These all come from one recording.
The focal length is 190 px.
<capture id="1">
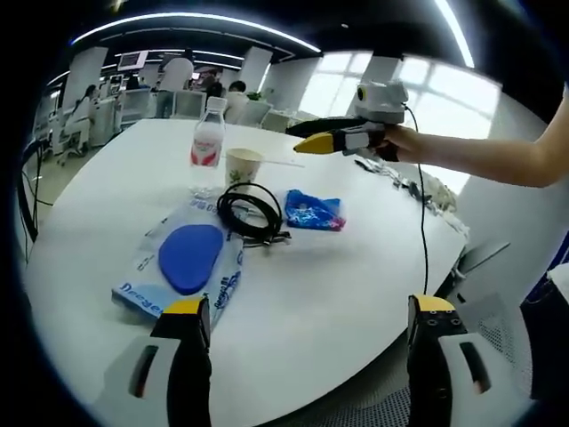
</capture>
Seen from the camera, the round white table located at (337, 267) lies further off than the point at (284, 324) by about 10.9 cm.
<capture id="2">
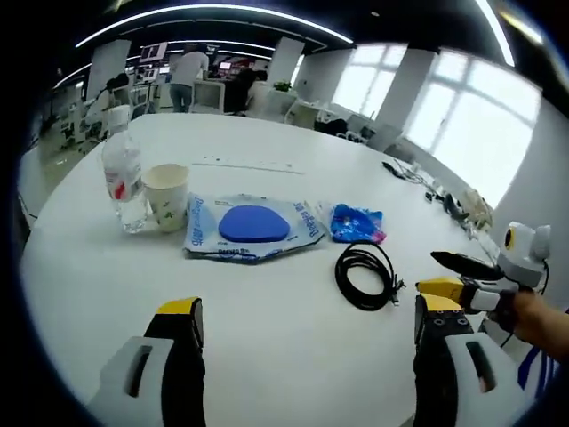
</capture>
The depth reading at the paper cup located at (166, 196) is 18.3 cm.
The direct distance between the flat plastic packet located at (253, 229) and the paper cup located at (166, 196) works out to 13.5 cm.
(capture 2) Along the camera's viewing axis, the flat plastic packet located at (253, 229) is 27.2 cm out.
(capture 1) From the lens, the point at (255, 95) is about 298.7 cm away.
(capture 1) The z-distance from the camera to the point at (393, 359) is 18.4 cm.
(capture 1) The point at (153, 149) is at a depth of 39.6 cm.
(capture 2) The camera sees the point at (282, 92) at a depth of 169.3 cm.
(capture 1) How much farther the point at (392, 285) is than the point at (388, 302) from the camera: 3.9 cm.
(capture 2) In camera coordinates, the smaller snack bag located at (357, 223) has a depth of 37.4 cm.
